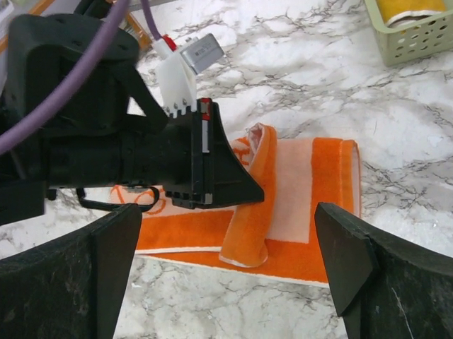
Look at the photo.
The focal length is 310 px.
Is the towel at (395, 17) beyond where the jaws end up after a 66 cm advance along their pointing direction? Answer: nope
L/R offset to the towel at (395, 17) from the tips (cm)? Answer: right 18.7
